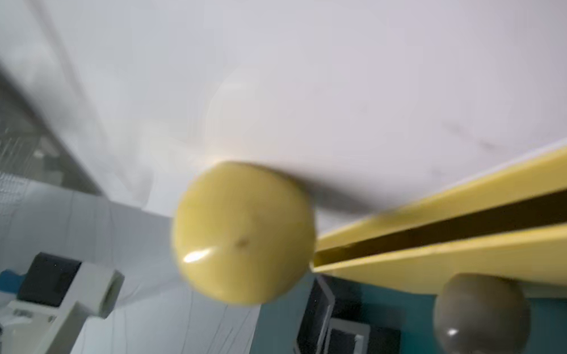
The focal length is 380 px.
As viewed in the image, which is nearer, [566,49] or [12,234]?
[566,49]

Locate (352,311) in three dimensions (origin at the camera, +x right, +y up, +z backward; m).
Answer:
(0.047, -0.086, -0.252)

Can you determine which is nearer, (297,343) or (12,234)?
(297,343)

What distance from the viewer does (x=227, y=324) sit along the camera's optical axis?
0.65 meters

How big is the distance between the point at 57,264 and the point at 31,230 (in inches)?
16.51

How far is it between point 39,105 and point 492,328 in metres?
0.10

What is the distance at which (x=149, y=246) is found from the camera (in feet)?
2.16

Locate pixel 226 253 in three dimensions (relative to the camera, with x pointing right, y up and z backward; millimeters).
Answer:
(-9, -12, -66)

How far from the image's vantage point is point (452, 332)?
0.09m

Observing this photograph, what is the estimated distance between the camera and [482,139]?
45mm

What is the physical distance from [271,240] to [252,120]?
0.02m

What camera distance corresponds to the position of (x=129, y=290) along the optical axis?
64.3 centimetres

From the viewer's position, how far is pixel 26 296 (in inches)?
11.07

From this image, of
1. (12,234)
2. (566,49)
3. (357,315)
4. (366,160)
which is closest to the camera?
(566,49)

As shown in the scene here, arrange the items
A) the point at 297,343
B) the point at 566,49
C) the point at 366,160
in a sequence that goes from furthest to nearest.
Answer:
the point at 297,343 → the point at 366,160 → the point at 566,49

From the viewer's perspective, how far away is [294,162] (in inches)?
2.71

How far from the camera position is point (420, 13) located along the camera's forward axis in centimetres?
3.7

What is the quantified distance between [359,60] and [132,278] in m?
0.66

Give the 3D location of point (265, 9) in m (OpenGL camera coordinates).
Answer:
(-0.001, 0.016, -0.045)

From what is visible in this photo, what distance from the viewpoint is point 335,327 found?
244 mm

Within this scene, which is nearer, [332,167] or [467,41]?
[467,41]

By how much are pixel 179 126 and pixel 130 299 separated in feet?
2.07
